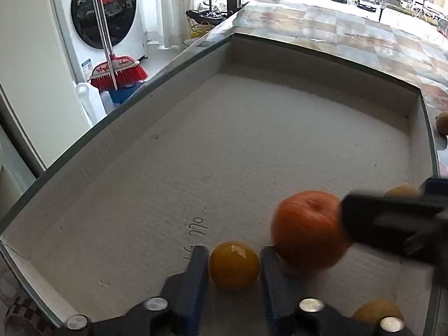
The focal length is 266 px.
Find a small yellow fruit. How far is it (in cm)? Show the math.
Pixel: (233, 264)
Endpoints: (234, 240), (234, 290)
Size in the image = 290 − 240 = 50 px
Physical size ≈ 2.2 cm
Depth = focal length × physical size ÷ size in the image = 266 × 2.2 ÷ 50 = 11.7 cm
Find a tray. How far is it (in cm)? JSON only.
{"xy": [318, 133], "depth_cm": 19.8}
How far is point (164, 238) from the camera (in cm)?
13.9
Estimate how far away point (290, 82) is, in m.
0.248
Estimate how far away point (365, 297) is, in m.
0.118
